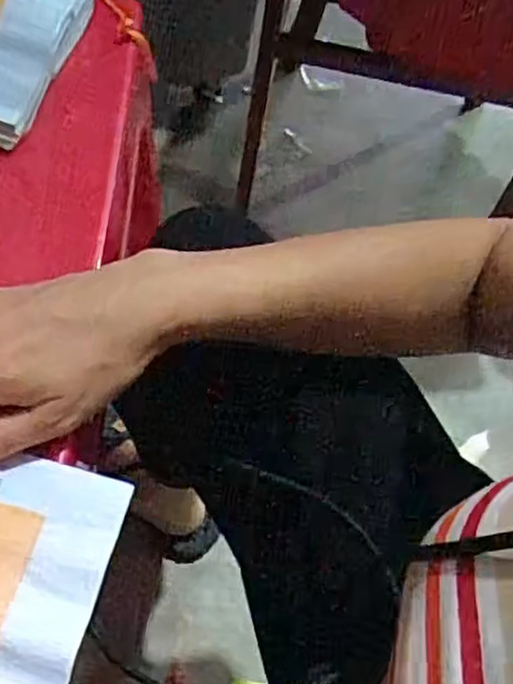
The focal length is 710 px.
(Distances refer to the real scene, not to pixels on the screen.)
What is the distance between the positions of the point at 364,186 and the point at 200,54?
0.328 m

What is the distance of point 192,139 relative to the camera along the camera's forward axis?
3.806 ft

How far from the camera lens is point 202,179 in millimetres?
1148

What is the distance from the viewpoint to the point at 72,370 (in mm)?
320

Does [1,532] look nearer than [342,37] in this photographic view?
Yes

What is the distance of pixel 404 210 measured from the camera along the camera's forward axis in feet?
3.742

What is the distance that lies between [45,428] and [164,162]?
2.870ft

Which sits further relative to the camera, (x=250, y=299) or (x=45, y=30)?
(x=45, y=30)

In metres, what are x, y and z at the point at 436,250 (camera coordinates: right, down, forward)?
(0.098, -0.051, 0.396)

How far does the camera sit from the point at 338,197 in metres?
1.133

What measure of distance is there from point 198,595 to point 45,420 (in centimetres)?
54.8

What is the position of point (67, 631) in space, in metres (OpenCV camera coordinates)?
(-0.079, 0.121, 0.295)

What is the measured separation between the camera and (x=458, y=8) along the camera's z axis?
25.92 inches

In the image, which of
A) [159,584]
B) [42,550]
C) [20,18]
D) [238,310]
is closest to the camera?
[42,550]

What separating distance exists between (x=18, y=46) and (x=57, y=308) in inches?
8.28

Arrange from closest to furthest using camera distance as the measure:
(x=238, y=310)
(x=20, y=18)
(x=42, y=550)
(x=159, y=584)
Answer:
(x=42, y=550) → (x=238, y=310) → (x=20, y=18) → (x=159, y=584)

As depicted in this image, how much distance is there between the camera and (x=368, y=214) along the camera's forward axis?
116.0 centimetres

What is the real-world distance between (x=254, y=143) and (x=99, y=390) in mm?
813

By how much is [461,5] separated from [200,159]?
0.567 meters

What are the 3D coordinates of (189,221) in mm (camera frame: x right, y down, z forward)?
(-115, -204, 1182)

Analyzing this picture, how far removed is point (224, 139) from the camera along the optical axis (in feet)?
3.930

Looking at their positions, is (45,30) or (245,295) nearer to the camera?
(245,295)

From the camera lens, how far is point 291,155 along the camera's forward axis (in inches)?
47.42
